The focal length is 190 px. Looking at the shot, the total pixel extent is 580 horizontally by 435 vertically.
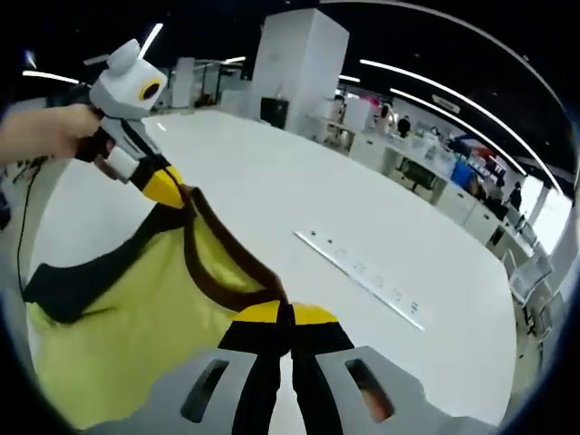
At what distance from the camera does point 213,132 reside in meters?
0.824

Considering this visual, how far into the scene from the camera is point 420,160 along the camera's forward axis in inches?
62.82

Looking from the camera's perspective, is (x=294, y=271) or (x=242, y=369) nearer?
(x=242, y=369)

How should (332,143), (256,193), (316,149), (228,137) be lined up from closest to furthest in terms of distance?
(256,193), (228,137), (316,149), (332,143)

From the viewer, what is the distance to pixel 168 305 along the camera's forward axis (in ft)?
0.565

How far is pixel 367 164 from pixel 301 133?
120.5cm

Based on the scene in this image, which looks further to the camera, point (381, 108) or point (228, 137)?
point (381, 108)

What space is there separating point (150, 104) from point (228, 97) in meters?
2.197

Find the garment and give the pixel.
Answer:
(118, 335)

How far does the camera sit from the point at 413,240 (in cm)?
40.1

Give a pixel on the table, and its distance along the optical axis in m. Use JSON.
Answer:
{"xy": [272, 181], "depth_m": 0.496}

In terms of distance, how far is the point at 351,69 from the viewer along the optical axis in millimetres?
4621

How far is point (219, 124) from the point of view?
99.3cm

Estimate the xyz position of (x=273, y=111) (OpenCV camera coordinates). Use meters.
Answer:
(-0.173, -1.392, 2.221)

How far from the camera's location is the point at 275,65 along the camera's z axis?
2.260 m

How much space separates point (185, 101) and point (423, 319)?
6849 millimetres

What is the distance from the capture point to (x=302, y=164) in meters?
0.642

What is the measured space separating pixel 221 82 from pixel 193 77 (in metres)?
1.004

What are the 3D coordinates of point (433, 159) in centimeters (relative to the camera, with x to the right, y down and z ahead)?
(157.8, -62.5, 154.9)
